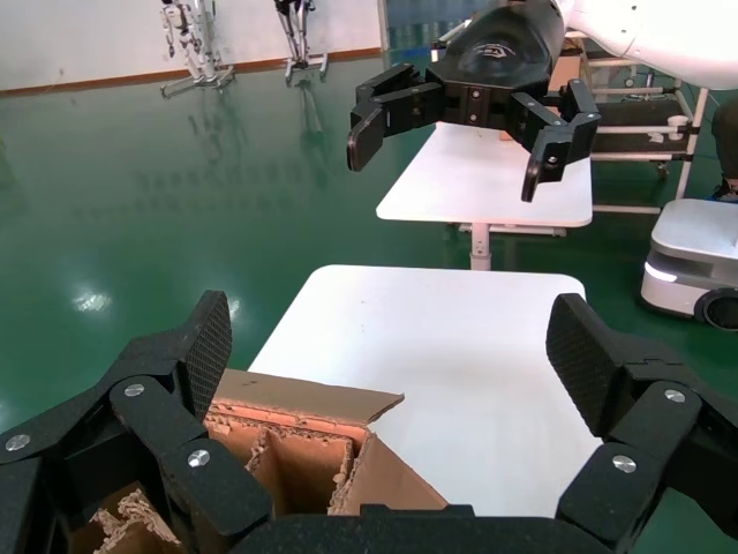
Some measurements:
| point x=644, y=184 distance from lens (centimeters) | 290.8 |
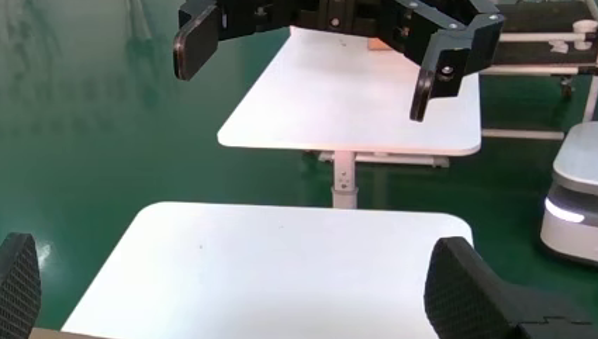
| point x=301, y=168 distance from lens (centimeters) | 295.1 |
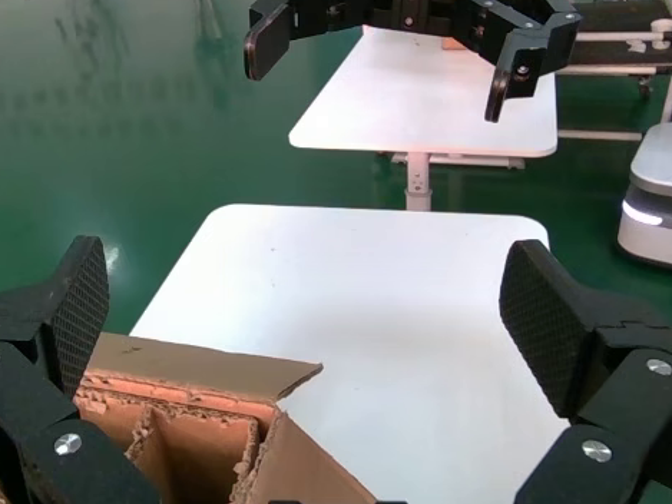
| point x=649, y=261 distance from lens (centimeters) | 205.2 |
